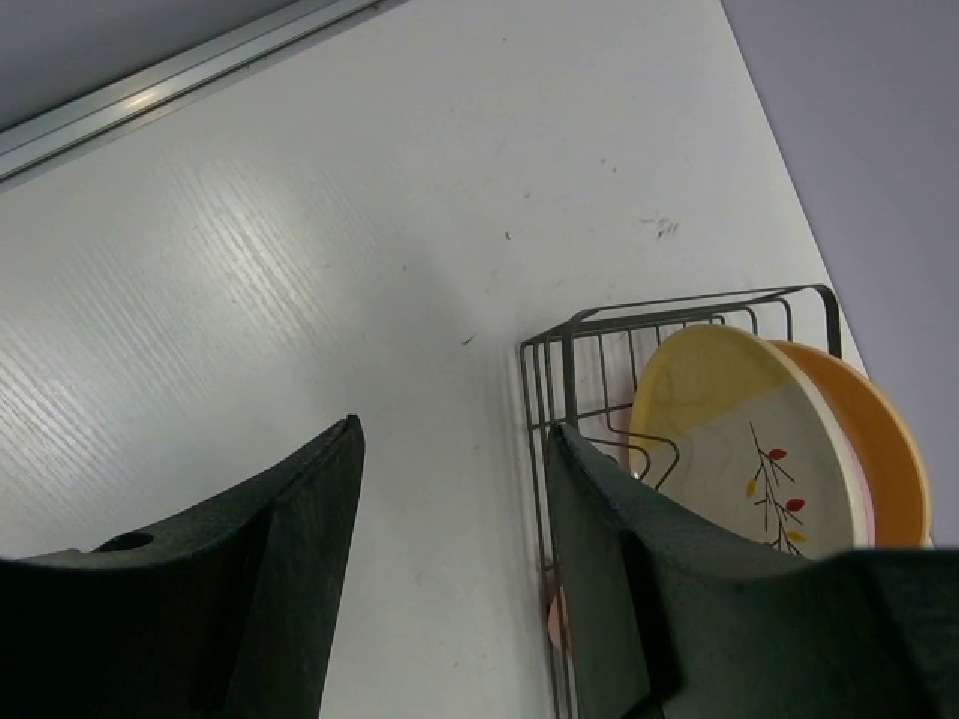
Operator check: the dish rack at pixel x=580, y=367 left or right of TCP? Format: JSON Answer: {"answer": "right"}
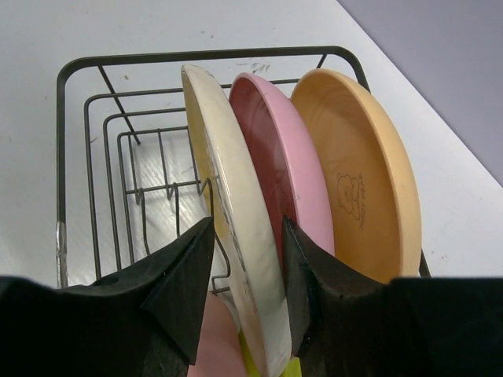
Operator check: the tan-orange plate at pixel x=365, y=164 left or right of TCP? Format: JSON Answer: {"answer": "right"}
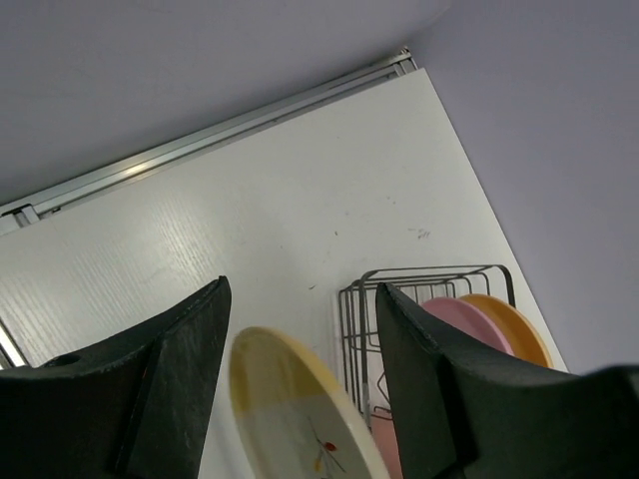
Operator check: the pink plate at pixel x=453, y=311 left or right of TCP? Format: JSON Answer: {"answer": "right"}
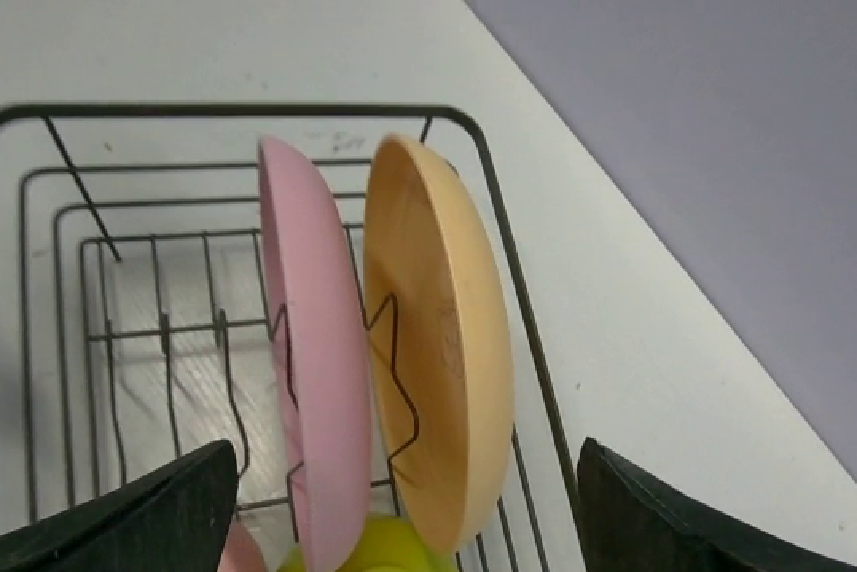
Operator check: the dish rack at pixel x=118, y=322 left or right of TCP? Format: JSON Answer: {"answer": "left"}
